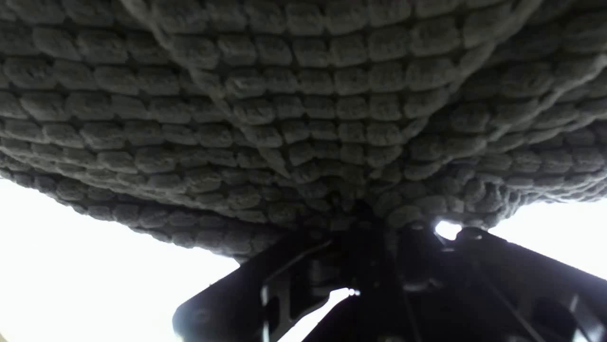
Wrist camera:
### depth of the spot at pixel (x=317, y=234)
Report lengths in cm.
Around 11.9 cm.

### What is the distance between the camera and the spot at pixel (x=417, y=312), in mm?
Its depth is about 87 mm.

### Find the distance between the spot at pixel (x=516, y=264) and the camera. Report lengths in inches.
I'd say 4.1 in.

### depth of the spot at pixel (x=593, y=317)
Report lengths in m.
That's 0.088 m.

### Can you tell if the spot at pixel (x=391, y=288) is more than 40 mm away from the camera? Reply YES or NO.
YES

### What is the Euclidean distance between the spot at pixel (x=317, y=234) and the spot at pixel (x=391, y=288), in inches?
Best guess: 1.5 in.

